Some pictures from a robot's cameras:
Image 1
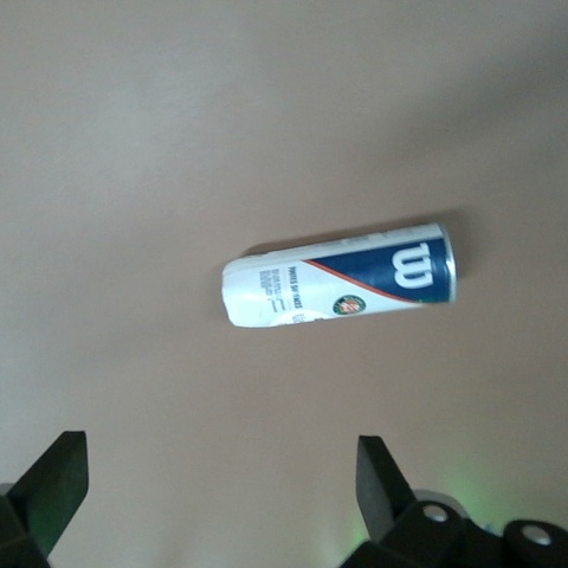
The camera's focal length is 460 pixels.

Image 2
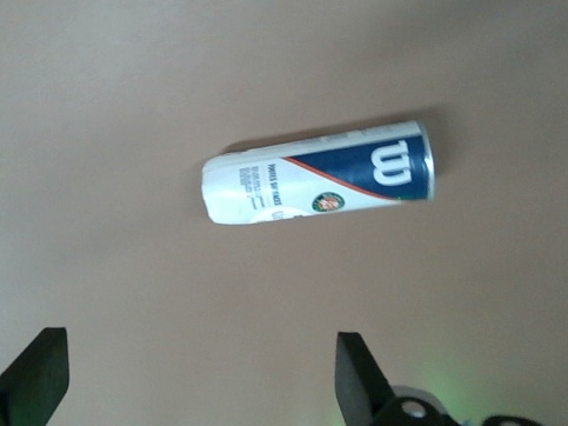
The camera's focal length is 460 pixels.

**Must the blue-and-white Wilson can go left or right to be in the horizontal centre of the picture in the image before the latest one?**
left

